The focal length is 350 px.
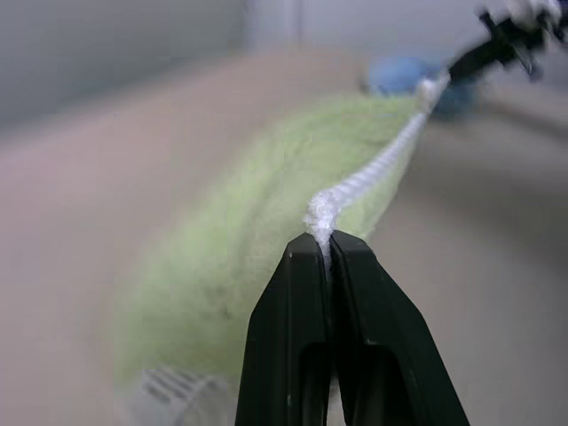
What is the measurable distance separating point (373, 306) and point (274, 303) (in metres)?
0.02

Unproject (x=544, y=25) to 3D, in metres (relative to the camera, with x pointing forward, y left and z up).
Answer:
(0.363, -0.274, 0.199)

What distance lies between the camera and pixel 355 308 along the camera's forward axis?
0.07 meters

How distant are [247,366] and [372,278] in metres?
0.03

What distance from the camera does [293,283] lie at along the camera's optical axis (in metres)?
0.07

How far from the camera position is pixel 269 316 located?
2.59 inches

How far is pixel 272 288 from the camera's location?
7.2 cm

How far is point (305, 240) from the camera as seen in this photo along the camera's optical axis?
0.288ft

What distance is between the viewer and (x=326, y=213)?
0.329 feet

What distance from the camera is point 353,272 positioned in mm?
72

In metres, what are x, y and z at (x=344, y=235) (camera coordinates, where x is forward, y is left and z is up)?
(0.091, -0.016, -0.006)

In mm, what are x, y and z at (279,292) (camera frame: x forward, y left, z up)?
(69, 1, -15)

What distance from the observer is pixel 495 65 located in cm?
41.2

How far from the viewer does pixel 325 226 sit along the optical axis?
9.6 cm
